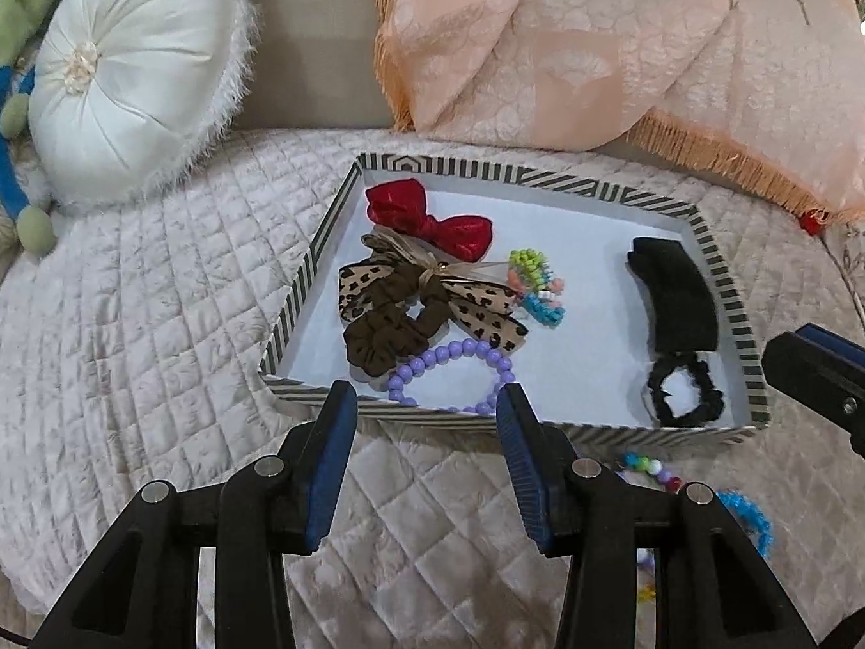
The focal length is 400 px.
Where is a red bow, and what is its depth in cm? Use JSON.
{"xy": [396, 203], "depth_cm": 30.7}
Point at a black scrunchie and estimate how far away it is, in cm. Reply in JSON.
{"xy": [711, 400], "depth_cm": 21.4}
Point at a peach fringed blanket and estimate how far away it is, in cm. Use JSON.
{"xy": [686, 18], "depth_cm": 26.5}
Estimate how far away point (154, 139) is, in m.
0.322
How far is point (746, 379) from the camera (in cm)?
21.1
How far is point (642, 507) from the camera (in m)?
0.065
